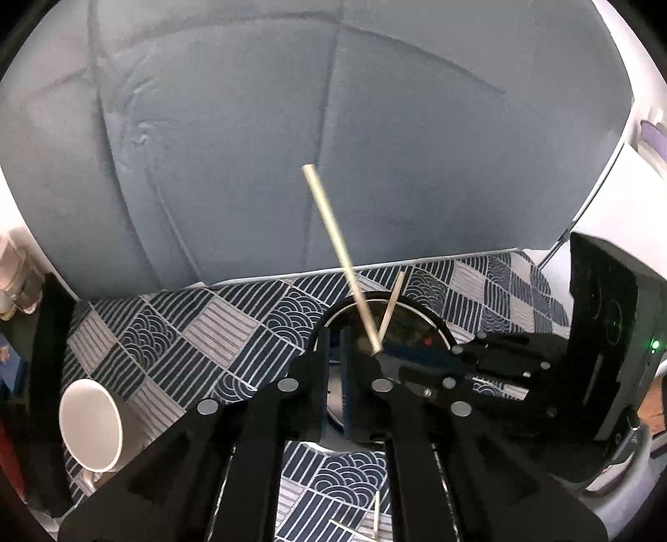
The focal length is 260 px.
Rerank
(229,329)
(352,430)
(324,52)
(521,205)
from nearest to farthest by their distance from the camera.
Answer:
(352,430) → (324,52) → (229,329) → (521,205)

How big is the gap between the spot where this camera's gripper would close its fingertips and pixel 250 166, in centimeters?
17.0

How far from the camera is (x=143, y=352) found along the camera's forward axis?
9.82 inches

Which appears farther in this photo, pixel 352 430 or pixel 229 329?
pixel 229 329

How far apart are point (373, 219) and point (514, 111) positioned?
0.241m

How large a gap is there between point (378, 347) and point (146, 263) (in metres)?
0.289

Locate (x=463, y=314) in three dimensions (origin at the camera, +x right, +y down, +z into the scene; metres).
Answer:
(0.217, 0.072, 0.383)

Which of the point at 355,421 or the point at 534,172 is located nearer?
the point at 355,421

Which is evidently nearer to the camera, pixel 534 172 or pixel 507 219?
pixel 534 172

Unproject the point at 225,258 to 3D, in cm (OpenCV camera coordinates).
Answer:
(-13.2, -1.6, 29.9)

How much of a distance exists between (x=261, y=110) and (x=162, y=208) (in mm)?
138

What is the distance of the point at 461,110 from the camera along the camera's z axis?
0.204 m

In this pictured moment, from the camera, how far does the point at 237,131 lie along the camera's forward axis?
179mm

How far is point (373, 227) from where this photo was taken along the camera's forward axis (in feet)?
1.078

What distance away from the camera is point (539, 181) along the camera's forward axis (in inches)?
12.93

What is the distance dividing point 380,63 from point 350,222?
188mm

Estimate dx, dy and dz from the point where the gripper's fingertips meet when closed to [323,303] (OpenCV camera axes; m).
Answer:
(-0.012, 0.009, 0.220)

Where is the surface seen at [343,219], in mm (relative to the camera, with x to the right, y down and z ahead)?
(13, -62, 302)

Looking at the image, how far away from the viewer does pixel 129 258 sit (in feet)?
0.795

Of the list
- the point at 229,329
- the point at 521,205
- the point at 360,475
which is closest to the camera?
the point at 360,475

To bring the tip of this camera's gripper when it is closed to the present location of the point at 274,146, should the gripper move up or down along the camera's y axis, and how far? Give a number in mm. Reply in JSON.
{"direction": "up", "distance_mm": 144}

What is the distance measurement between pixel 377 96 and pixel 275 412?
232 mm

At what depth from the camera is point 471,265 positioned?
1.503ft

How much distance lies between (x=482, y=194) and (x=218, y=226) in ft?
1.182

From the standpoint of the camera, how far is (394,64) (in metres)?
0.158

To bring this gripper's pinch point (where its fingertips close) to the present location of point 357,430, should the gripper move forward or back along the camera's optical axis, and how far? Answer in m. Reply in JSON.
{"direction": "back", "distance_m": 0.066}

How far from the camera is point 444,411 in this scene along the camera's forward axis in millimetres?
64
